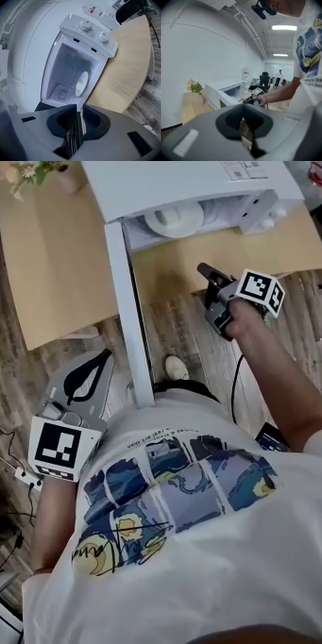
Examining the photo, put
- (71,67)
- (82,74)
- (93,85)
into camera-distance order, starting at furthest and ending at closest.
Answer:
(71,67), (82,74), (93,85)

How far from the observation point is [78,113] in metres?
0.240

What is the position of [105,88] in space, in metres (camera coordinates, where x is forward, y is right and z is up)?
(0.178, 0.099, -0.031)

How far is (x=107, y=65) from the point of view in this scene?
0.657ft

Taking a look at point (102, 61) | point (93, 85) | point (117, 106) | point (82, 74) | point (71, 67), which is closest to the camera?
point (117, 106)

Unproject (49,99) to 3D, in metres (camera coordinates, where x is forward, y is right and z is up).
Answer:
(0.219, -0.169, -0.101)

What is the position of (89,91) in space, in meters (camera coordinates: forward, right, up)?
(0.232, 0.048, -0.054)

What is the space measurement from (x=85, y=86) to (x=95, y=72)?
3.33 inches

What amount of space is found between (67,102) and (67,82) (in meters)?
0.224

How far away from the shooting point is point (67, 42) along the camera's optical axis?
144 millimetres

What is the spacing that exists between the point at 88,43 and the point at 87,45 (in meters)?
0.011

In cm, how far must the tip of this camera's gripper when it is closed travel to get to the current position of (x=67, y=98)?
25.3

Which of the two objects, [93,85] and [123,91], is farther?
[93,85]

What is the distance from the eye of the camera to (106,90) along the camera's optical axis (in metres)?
0.167

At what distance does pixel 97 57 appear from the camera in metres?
0.183

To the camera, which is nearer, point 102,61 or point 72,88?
point 102,61

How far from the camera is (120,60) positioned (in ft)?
0.460

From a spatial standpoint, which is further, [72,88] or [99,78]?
[72,88]

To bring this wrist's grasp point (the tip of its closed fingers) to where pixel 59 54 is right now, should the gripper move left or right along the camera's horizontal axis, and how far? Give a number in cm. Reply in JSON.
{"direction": "left", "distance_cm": 7.7}

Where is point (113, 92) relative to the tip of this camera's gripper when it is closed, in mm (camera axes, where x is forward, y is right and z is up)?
(31, 117, 13)

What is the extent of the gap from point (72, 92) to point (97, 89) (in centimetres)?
23.9

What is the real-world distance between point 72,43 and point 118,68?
0.191 meters

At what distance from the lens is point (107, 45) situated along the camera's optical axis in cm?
14.2

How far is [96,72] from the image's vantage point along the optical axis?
20.7cm

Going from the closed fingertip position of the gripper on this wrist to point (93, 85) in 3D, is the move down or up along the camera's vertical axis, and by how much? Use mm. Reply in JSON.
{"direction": "up", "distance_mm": 31}

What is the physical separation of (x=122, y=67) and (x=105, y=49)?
0.090m

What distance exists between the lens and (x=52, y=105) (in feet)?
0.681
